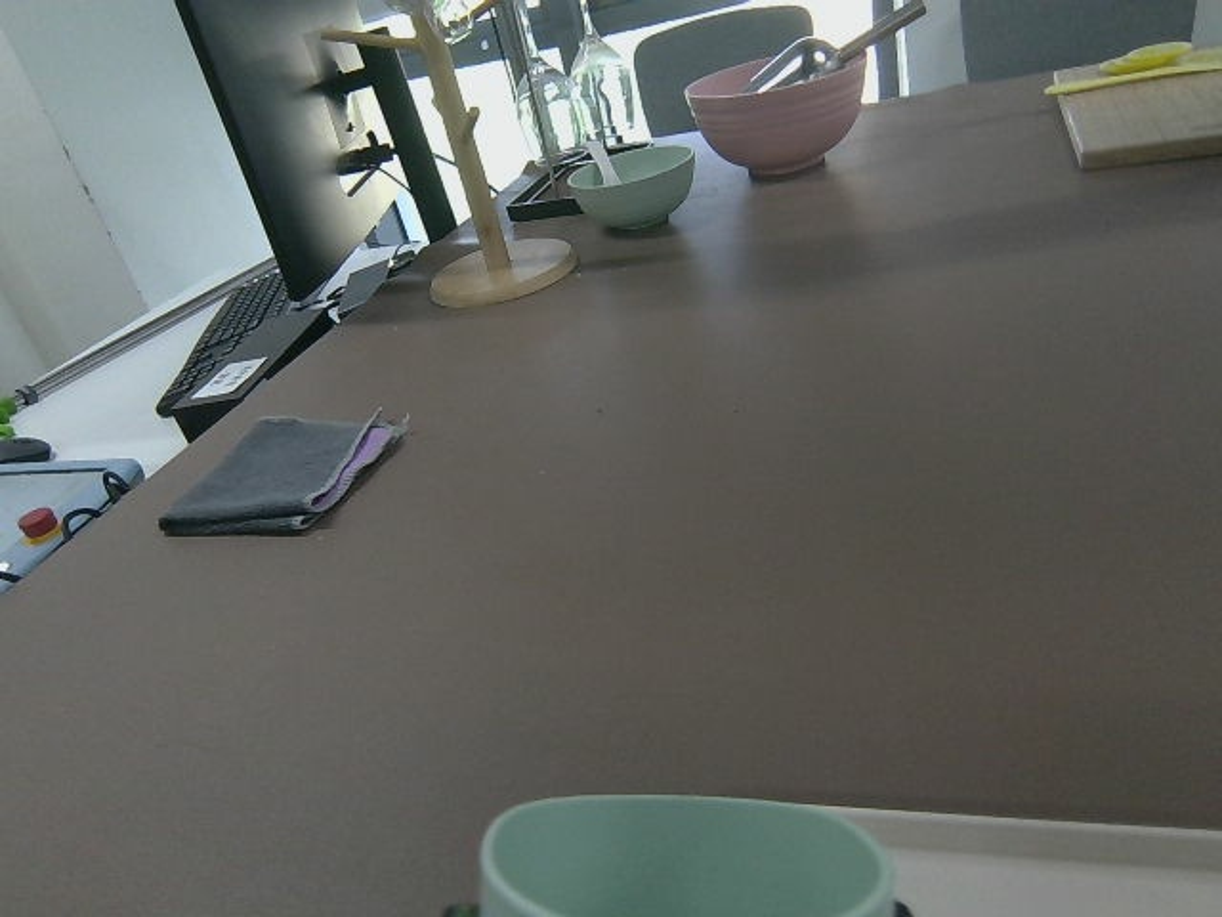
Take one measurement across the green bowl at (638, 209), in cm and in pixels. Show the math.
Real size ≈ 11.7 cm
Edge pixels: (578, 200), (692, 177)
Size in the image = √((692 − 578)² + (200 − 177)²) = 116 px
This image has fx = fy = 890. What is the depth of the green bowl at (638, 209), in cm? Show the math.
Depth = focal length × real size / size in the image = 890 × 11.7 / 116 = 89.8 cm
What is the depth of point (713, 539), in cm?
44.7
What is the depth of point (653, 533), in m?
0.462
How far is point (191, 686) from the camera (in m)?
0.441
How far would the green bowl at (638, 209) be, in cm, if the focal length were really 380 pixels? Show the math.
Depth = focal length × real size / size in the image = 380 × 11.7 / 116 = 38.3 cm
